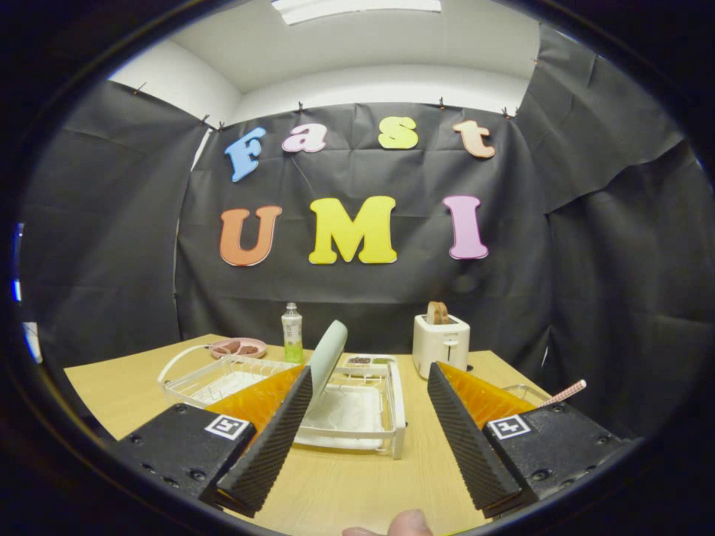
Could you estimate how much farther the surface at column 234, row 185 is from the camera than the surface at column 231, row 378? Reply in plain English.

Just about 536 millimeters.

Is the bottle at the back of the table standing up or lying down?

Standing upright

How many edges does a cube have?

Twelve

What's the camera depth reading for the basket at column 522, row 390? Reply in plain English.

It's 352 millimeters away.

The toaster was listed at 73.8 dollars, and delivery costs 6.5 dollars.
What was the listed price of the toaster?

73.8 dollars

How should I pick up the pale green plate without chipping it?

Grip it gently by the rim and lift it slowly.

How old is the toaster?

I can't tell that from the photo.

